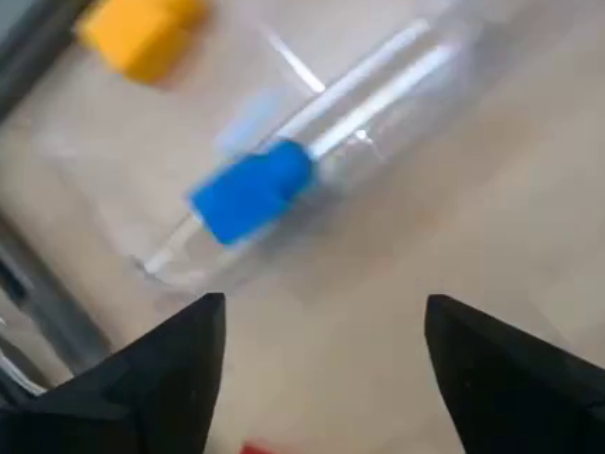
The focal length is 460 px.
If the image is cropped to the columns between its right edge and the yellow block seen at (142, 23)'s center, is the blue block seen at (249, 193)'s center inside the crop?
Options: yes | no
yes
Seen from in front of a backlit sign showing this photo, does the yellow block seen at (142, 23) appear to the left or right of the blue block seen at (249, 193)?
Options: right | left
left
If the photo were rotated 90 degrees clockwise, which would be further right: the blue block seen at (249, 193) or the yellow block seen at (142, 23)?
Options: the yellow block | the blue block
the yellow block
